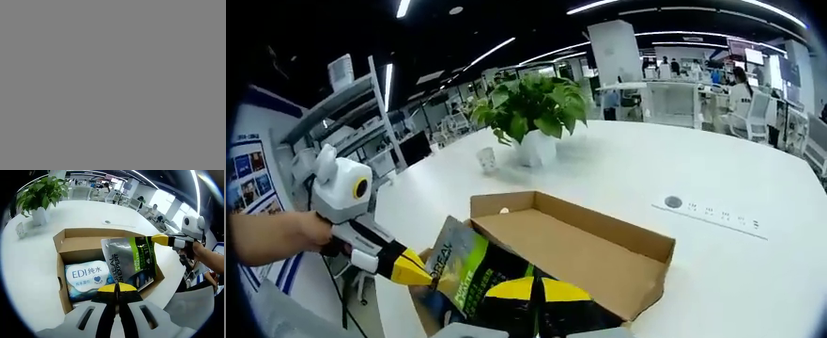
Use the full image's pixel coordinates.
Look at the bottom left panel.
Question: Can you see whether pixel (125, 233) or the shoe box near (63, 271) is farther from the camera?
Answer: pixel (125, 233)

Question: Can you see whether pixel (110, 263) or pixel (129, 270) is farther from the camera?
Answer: pixel (129, 270)

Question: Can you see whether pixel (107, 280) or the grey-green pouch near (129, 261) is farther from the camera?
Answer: pixel (107, 280)

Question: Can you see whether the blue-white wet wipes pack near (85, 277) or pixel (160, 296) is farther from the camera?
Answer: pixel (160, 296)

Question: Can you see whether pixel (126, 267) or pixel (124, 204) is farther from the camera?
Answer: pixel (124, 204)

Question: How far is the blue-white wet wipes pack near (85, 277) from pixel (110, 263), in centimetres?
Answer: about 8.7 cm

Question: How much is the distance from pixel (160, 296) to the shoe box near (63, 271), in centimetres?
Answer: about 38.2 cm

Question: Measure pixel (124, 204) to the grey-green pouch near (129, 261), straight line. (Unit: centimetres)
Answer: about 426.4 cm

